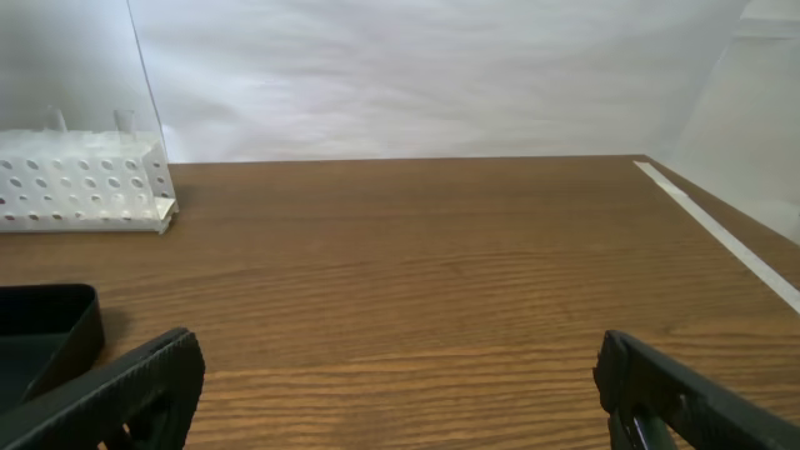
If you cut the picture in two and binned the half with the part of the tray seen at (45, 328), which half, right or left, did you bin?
Left
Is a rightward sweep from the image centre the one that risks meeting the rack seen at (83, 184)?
No
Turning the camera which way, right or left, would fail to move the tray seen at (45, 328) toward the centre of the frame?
Right
